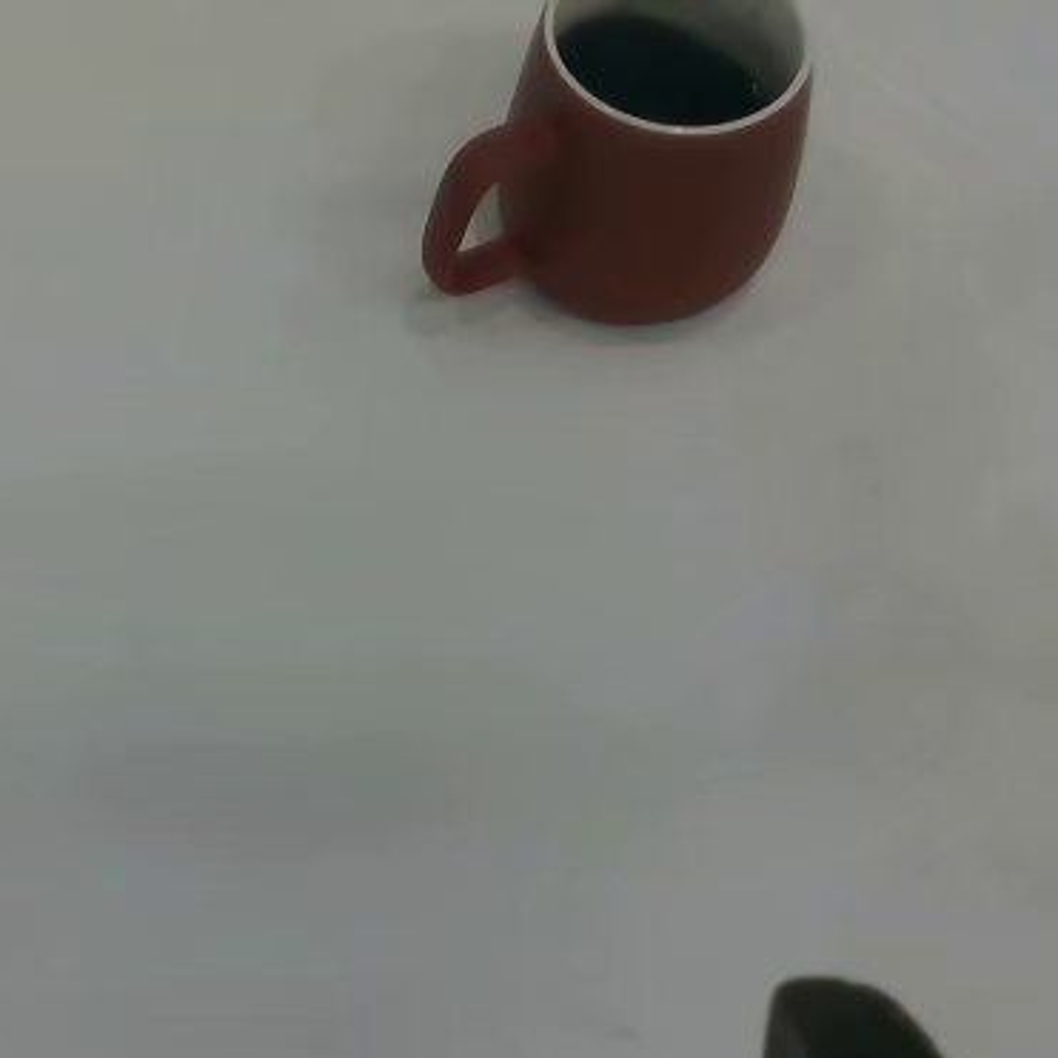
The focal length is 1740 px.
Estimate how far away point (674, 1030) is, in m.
0.476
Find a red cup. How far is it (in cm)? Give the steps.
Location: (654, 186)
Edge pixels: (452, 162), (799, 162)
Apparent size = 799 − 452 = 347 px
True size ≈ 10.8 cm
Distance = focal length × true size ÷ apparent size = 1740 × 10.8 ÷ 347 = 54.2 cm
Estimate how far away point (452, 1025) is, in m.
0.477
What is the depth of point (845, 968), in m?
0.482
